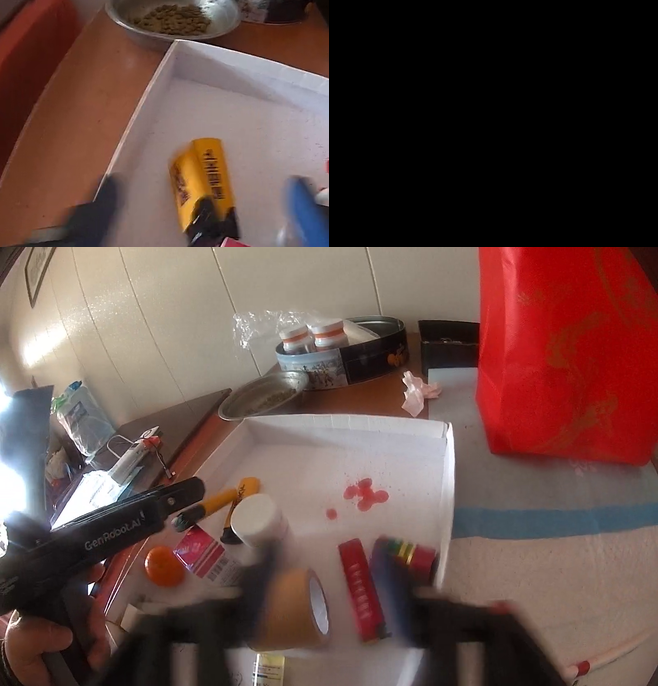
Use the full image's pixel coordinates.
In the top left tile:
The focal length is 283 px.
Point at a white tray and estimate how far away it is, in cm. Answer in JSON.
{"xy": [280, 73], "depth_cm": 24.5}
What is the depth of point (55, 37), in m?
0.552
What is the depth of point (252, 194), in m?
0.195
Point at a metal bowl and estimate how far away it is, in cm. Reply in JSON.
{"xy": [172, 12], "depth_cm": 34.1}
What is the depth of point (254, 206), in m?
0.189
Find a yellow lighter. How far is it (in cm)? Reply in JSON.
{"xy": [205, 191], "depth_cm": 17.5}
